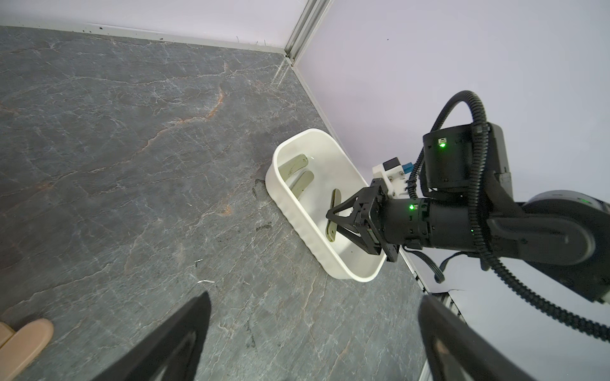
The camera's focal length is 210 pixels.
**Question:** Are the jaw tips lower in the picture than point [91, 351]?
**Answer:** no

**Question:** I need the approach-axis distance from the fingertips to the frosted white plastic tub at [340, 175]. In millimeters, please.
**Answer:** about 330 mm

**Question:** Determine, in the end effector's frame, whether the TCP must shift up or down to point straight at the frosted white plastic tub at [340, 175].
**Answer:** down

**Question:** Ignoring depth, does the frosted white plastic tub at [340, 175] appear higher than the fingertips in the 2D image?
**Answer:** yes

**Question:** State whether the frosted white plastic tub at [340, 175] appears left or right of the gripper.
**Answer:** right

